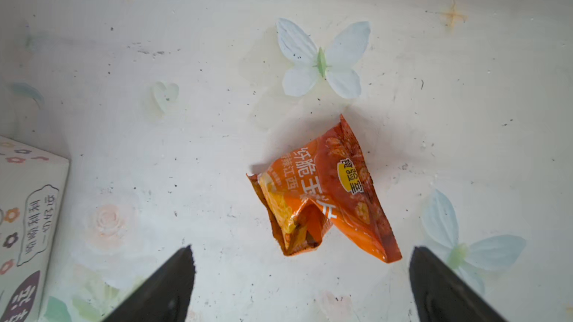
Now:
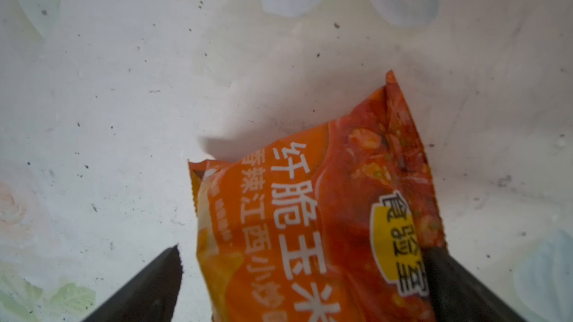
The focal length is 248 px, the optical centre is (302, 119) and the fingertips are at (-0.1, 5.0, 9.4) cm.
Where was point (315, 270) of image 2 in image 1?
[317, 192]
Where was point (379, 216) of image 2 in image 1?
[340, 167]
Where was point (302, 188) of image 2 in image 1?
[308, 161]
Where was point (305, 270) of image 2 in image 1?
[313, 193]
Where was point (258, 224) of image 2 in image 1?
[292, 176]
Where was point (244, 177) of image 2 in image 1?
[283, 162]
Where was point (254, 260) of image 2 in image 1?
[292, 191]
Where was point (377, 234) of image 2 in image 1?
[341, 173]
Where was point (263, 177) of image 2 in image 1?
[291, 161]
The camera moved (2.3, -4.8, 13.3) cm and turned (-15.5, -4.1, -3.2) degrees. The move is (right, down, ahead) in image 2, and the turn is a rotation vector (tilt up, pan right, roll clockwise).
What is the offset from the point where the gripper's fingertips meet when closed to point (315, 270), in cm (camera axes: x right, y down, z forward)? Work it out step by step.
In image 1: (317, 192)
Lens distortion: small
Corrected for the turn = (317, 192) rotated by (15.5, 4.1, 3.2) degrees = (332, 124)
Disparity in y = 124 − 270 = -146 px
Pixels from centre = 124 − 119 = 5 px
Depth = (focal length × move down − pixels from centre × move ahead) / disparity = (248 × (-4.8) − 5 × 13.3) / (-146) = (-1190.4 − 66.5) / (-146) = -1256.9 / (-146) = 8.6 cm
Right of the camera ≈ 0.5 cm
Down from the camera ≈ 4.9 cm
From the fingertips = (right, down, depth) − fingertips = (0.5, 4.9, 8.6) − (-0.1, 5.0, 9.4) = (0.6, -0.1, -0.8) cm
Would closing now pinch that exact spot? yes
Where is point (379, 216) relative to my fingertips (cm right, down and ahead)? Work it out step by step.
In image 1: (340, 167)
Lens distortion: small
Corrected for the turn = (340, 167) rotated by (15.5, 4.1, 3.2) degrees = (357, 102)
Disparity in y = 102 − 216 = -114 px
Pixels from centre = 102 − 119 = -17 px
Depth = (focal length × move down − pixels from centre × move ahead) / disparity = (248 × (-4.8) − (-17) × 13.3) / (-114) = (-1190.4 − (-226.1)) / (-114) = -964.3 / (-114) = 8.5 cm
Right of the camera ≈ 2.6 cm
Down from the camera ≈ 3.1 cm
From the fingertips = (right, down, depth) − fingertips = (2.6, 3.1, 8.5) − (-0.1, 5.0, 9.4) = (2.7, -1.9, -0.9) cm
Would closing now pinch that exact spot? no
